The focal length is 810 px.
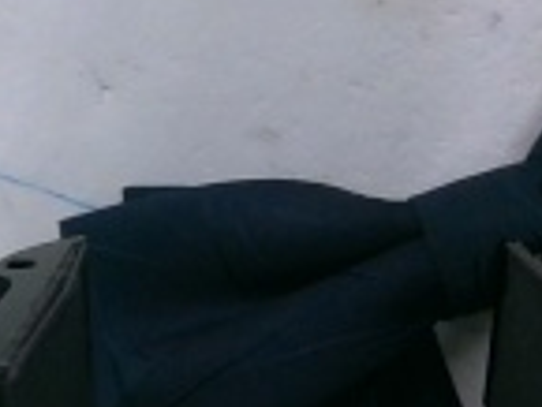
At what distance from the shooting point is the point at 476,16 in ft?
0.422

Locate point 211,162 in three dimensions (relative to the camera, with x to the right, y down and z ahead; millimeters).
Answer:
(-10, -7, 133)

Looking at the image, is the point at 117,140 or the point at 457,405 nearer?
the point at 457,405

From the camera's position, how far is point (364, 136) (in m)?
0.129

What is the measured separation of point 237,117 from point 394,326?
0.167 ft

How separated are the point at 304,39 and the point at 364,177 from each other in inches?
0.97

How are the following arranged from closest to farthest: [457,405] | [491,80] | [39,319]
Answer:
1. [39,319]
2. [457,405]
3. [491,80]

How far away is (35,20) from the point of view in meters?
0.144

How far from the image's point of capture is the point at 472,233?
3.70 inches

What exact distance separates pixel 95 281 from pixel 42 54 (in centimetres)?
5.2

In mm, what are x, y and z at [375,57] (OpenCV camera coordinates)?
(16, -23, 131)

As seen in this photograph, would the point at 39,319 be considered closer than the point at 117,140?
Yes

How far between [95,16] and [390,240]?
0.237 feet

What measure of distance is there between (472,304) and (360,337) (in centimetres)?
1.4

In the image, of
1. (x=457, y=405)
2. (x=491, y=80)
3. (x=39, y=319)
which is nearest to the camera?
(x=39, y=319)

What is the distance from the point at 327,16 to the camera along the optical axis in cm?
13.3

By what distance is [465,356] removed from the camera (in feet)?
0.361

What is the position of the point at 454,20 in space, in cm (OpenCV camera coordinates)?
(2.8, -2.8, 12.9)

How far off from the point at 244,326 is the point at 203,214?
1.5cm

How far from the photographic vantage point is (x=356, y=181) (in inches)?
5.04

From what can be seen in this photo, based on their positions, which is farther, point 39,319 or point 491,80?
point 491,80

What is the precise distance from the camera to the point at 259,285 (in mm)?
102

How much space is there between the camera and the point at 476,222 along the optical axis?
0.309 feet
